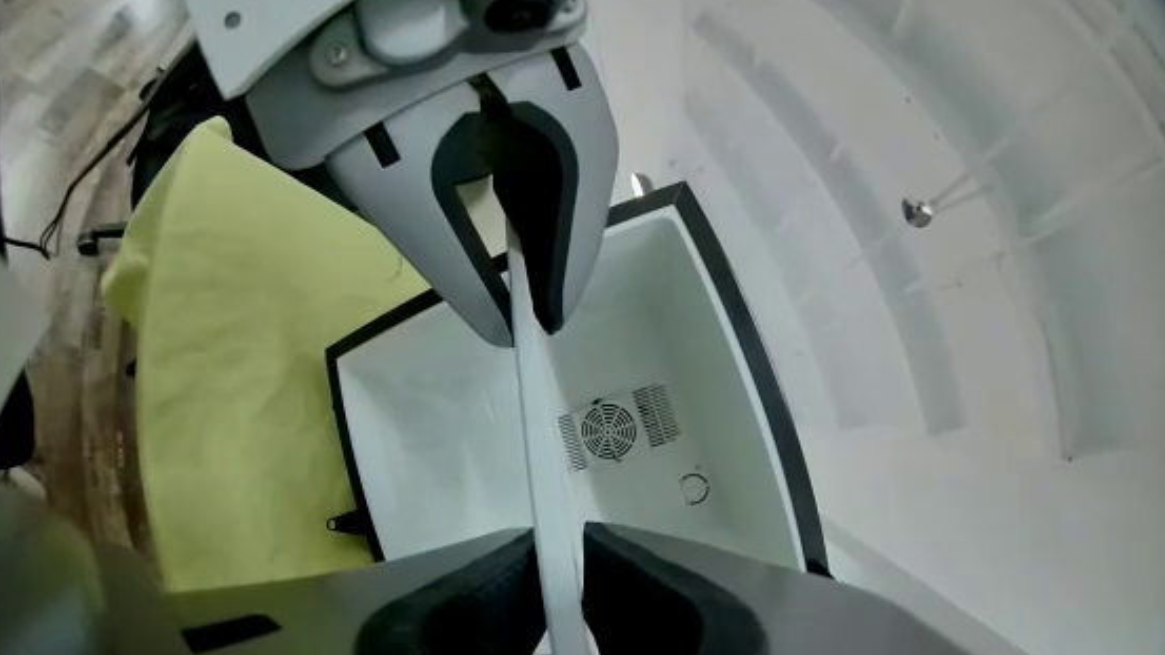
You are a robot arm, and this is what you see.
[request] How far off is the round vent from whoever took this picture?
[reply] 46.7 cm
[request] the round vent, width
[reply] 7.9 cm
